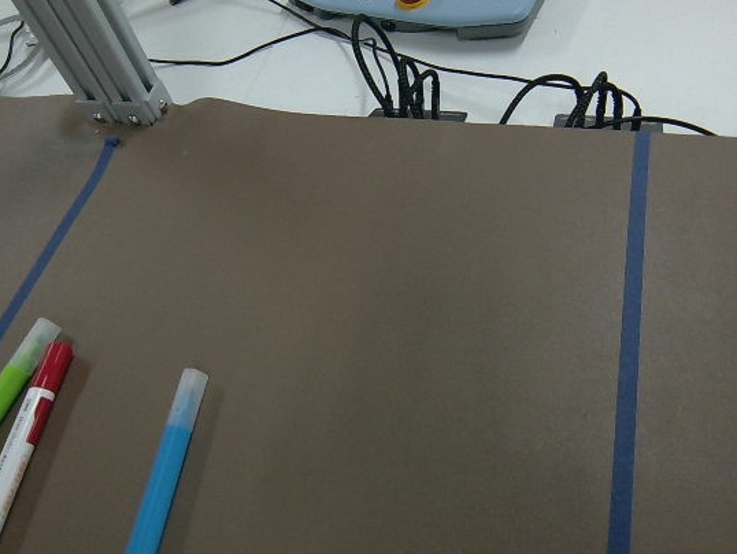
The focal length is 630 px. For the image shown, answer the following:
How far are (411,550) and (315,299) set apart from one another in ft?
0.54

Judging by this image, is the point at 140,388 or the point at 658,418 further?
the point at 140,388

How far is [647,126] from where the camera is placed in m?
0.55

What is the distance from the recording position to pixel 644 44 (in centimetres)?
64.9

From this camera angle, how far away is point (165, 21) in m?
0.82

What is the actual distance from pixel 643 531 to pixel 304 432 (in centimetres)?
18.1

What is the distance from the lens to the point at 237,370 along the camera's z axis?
384 millimetres

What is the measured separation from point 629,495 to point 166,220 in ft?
1.16

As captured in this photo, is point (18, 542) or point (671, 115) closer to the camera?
point (18, 542)

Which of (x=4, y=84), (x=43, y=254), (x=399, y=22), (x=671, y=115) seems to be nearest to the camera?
(x=43, y=254)

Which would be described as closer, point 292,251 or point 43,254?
point 292,251

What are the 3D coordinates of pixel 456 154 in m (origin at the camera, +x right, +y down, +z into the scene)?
(0.064, -0.088, 0.457)

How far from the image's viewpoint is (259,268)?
0.43 m

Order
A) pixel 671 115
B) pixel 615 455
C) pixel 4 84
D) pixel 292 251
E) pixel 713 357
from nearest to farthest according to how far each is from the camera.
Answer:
pixel 615 455, pixel 713 357, pixel 292 251, pixel 671 115, pixel 4 84

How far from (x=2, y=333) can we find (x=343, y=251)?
0.24 meters

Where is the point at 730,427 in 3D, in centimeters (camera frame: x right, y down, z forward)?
(18.6, 7.7, 31.6)

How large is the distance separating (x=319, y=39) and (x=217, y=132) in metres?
0.29

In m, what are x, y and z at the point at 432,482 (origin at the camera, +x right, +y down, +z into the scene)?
(0.033, 0.107, 0.326)

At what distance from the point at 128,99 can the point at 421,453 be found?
0.36 metres

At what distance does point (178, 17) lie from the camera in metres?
0.82

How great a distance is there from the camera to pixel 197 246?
0.45 metres

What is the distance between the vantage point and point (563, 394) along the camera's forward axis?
1.120 ft

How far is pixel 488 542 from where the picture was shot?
12.02 inches
